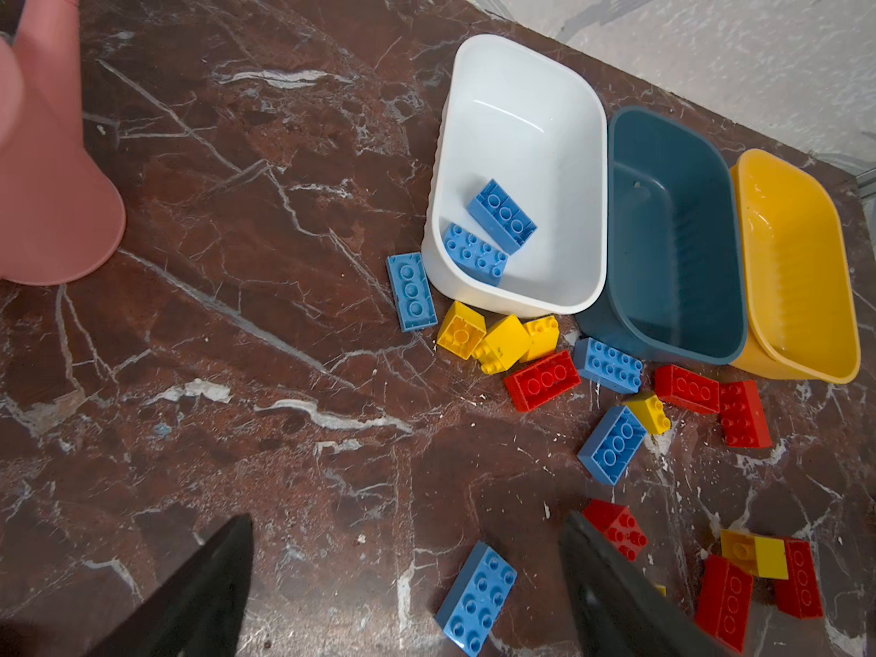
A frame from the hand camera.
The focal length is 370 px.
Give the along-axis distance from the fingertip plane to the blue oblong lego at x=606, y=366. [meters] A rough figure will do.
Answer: Approx. 0.24 meters.
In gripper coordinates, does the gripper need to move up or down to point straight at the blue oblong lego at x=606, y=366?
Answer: Down.
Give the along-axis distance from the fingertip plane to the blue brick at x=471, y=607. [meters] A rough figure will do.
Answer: Approx. 0.09 meters.
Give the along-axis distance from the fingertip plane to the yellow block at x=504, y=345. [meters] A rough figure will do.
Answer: Approx. 0.21 meters.
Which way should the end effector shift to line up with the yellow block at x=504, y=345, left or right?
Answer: Right.
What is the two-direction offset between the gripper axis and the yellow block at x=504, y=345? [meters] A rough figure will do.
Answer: 0.09 meters right / 0.07 meters down.
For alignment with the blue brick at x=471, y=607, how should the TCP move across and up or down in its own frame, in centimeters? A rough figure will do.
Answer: 5 centimeters right / 21 centimeters down.
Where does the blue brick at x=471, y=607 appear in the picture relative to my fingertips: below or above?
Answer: Below.
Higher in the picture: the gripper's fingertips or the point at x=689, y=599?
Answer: The gripper's fingertips.
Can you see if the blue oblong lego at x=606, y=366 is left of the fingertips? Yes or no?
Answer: No.
